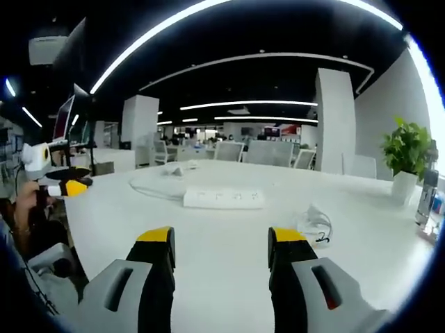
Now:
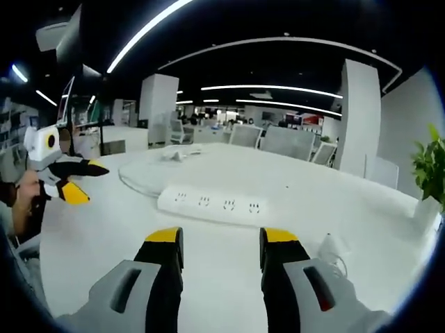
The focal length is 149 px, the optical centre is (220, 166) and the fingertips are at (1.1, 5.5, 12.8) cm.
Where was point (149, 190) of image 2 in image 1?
[169, 195]
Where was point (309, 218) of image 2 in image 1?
[297, 202]
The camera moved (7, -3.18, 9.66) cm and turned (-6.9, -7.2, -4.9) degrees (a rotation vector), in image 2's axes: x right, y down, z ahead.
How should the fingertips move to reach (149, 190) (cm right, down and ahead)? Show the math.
Match in image 1: (169, 195)
Lens distortion: too large to triangulate
Estimated depth ~ 32.5 cm
Right of the camera ~ -17.1 cm
Down from the camera ~ 5.8 cm
Offset = (right, down, depth) - fingertips = (-17.1, 5.8, 32.5) - (1.1, 5.5, 12.8) = (-18.2, 0.3, 19.7) cm
Would the fingertips close on that exact spot? no
